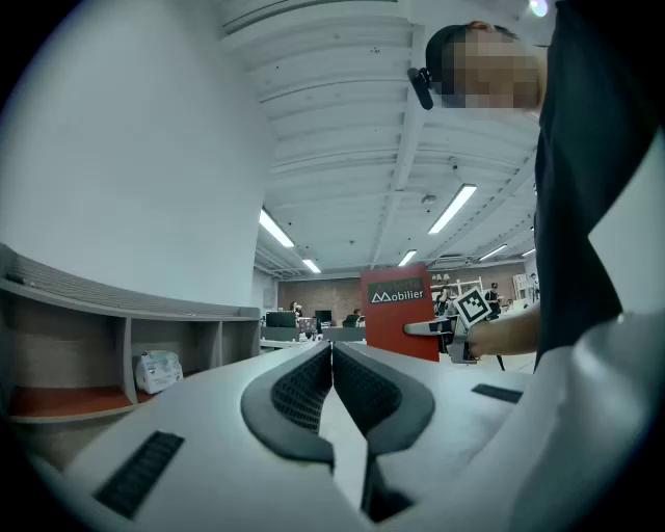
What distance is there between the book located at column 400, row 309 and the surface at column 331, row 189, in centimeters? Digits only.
205.2
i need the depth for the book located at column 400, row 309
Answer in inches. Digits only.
14.2
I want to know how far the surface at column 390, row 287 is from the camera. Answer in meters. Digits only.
0.382
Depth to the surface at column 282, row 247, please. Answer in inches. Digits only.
149.4
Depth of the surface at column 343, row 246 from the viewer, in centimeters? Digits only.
391.6
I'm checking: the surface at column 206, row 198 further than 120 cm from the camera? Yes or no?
no
